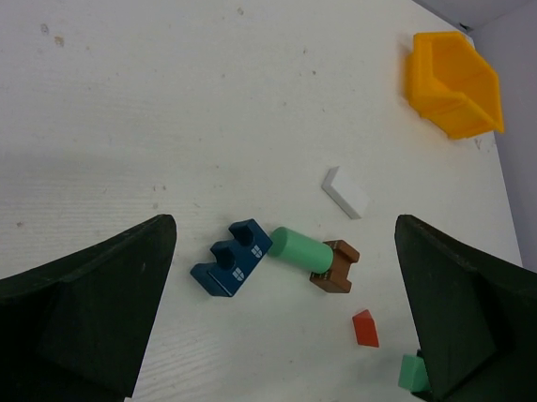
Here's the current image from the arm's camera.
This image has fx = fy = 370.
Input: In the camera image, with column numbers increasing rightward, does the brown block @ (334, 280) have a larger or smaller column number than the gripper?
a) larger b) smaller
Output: a
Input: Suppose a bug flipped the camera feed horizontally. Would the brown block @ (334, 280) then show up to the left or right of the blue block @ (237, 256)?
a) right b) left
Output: b
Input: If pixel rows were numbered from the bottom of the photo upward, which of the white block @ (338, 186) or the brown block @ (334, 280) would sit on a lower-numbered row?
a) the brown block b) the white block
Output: a
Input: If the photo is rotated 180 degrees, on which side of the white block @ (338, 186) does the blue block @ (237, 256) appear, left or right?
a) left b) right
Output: b
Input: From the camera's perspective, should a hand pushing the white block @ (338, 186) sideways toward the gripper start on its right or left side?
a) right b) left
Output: a
